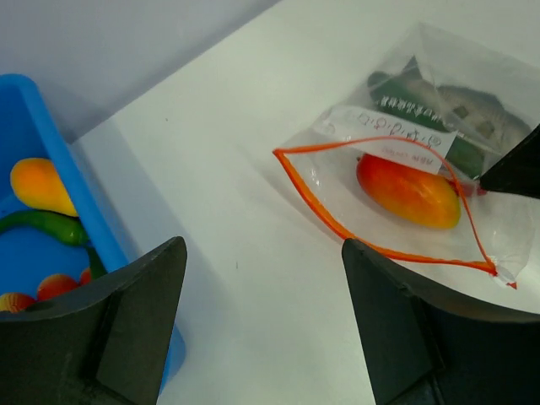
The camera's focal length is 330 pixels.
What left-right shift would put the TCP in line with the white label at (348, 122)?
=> 7.8 cm to the right, more or less.
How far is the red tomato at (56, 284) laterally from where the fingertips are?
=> Probably 20.9 cm to the left.
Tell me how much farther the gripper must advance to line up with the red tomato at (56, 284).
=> 6.5 cm in the pointing direction.
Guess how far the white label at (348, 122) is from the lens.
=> The depth is 33.0 cm.
